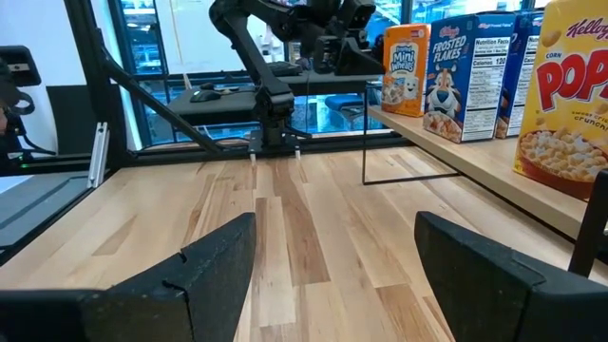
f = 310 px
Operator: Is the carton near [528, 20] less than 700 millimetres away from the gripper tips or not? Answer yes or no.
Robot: yes
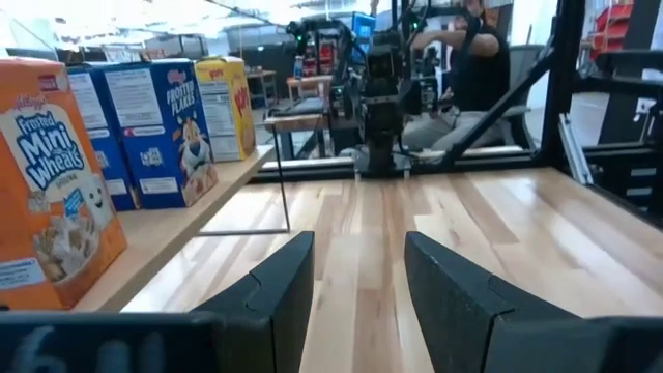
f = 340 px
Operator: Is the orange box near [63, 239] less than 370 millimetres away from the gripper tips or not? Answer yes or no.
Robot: yes
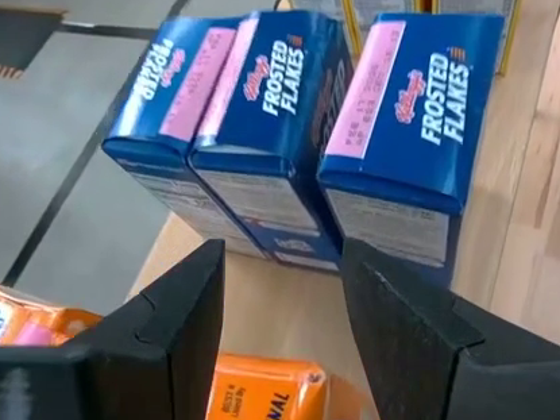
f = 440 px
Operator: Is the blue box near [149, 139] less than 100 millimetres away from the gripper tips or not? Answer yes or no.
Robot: yes
